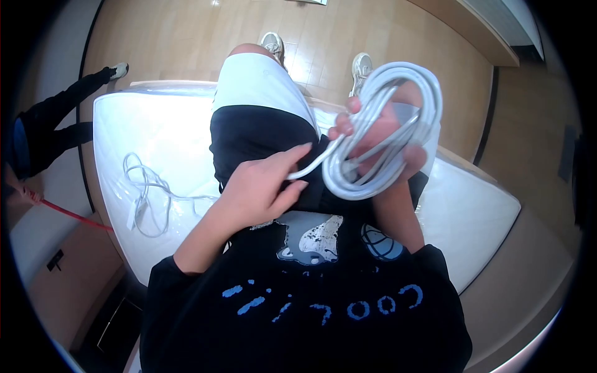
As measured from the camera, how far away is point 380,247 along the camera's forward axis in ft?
0.858

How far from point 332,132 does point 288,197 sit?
99mm

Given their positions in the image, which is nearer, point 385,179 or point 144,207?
point 385,179

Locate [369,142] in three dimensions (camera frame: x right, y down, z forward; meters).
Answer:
(0.100, -0.055, 0.245)

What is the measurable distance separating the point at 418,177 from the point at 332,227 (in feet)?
0.668

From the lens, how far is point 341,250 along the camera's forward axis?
274mm

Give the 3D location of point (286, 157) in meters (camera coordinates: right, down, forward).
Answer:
(-0.012, -0.030, 0.226)

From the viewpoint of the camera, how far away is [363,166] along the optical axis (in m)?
0.252

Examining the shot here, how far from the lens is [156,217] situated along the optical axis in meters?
0.557

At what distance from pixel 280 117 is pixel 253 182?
0.137 m

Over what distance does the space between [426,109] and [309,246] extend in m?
0.239

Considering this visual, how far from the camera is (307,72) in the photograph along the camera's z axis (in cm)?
78.5

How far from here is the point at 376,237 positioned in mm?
276

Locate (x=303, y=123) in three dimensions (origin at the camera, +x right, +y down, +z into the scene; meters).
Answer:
(0.011, -0.108, 0.338)

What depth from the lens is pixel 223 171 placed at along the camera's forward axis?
0.327 metres

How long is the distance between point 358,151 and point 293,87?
0.193 m

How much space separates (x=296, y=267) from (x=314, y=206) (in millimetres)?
110

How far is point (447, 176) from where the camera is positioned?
44.9cm

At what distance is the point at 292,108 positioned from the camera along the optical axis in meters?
0.325
